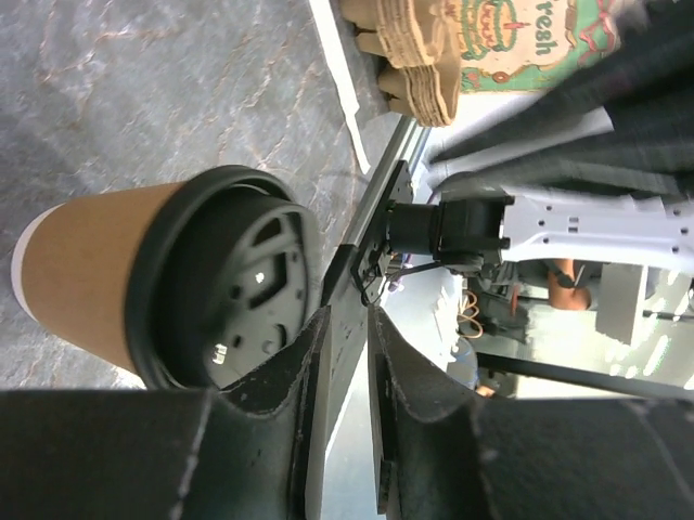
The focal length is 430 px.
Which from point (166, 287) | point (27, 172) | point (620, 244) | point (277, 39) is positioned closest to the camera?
point (166, 287)

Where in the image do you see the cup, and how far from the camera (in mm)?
[98,287], 129 mm

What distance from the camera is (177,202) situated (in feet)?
0.41

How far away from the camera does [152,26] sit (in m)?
0.21

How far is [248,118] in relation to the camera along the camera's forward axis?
0.29m

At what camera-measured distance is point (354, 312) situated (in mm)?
474

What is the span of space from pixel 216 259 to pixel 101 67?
0.445ft

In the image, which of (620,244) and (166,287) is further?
(620,244)

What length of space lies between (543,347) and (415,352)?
4.57m

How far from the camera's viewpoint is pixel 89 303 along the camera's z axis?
0.13 m

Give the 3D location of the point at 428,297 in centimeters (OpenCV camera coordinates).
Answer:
(14.0, 6.6, 78.8)

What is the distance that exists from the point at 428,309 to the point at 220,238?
0.70 m

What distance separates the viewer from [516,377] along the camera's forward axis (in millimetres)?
4119

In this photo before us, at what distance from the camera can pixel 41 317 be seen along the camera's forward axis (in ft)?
0.53

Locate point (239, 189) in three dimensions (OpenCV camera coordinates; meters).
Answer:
(-0.039, -0.025, 0.144)

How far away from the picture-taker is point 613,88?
117mm

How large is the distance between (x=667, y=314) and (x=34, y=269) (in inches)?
193.52

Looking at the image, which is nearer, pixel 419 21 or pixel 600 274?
pixel 419 21
